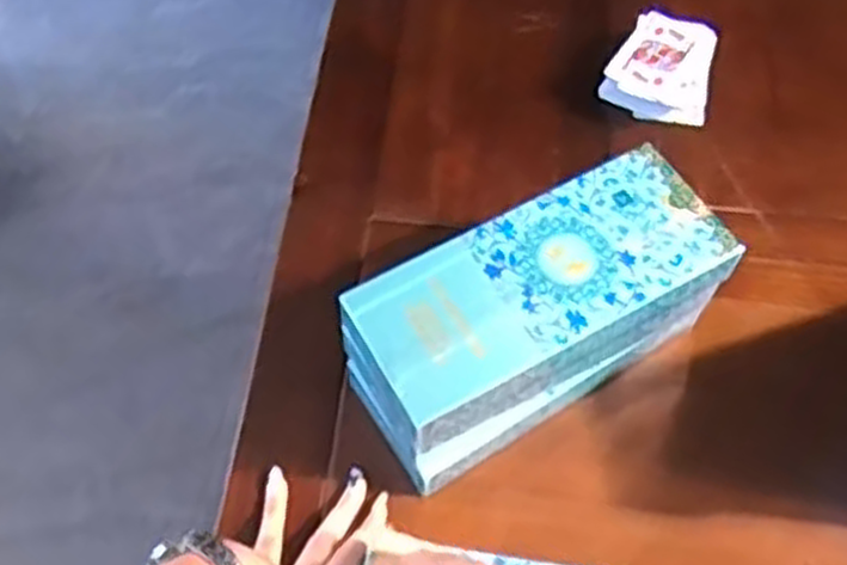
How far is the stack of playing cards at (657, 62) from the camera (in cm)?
77.9
